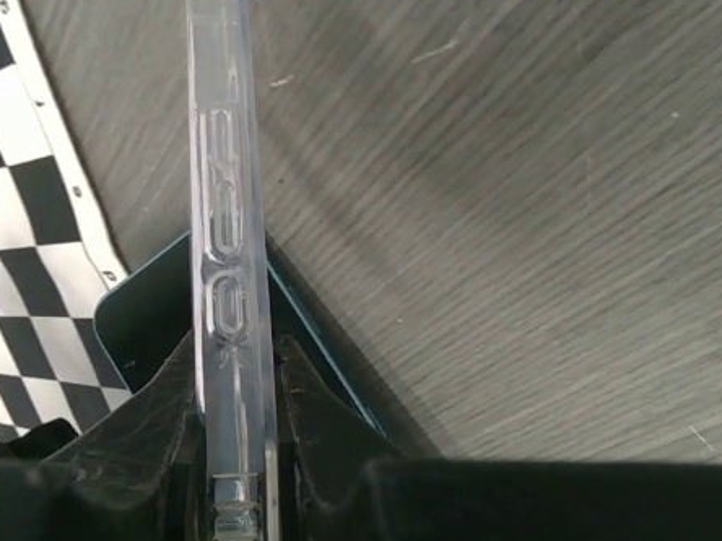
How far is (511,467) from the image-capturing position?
3.6 centimetres

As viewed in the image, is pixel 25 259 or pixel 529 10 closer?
pixel 529 10

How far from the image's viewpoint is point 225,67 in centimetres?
11.0

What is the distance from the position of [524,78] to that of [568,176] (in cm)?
2.5

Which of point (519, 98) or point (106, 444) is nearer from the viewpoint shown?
point (106, 444)

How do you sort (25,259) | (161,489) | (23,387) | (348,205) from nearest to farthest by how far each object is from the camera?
(161,489)
(348,205)
(25,259)
(23,387)

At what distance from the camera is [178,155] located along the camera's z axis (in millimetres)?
234

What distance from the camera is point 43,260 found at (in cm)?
30.2

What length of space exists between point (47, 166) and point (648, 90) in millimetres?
219

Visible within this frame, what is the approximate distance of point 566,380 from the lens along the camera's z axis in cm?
19.8

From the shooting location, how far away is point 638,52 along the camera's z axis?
156 millimetres

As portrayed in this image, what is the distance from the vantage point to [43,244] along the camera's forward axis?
29.6 cm

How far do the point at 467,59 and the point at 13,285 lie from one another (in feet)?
0.839

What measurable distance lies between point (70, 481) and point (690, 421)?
7.02 inches

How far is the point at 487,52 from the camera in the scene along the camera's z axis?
0.560ft

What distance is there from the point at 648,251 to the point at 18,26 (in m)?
0.222

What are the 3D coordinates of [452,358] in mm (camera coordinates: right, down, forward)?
(26, 26, 214)

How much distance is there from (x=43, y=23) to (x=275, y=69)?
0.103 m

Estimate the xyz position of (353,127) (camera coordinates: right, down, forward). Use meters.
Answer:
(-0.003, -0.040, 0.196)

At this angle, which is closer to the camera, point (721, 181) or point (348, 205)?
point (721, 181)

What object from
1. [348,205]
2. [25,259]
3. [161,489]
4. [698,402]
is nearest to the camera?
[161,489]

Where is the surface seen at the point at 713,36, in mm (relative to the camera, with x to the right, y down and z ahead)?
(68, -46, 149)

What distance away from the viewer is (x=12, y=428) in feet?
1.312
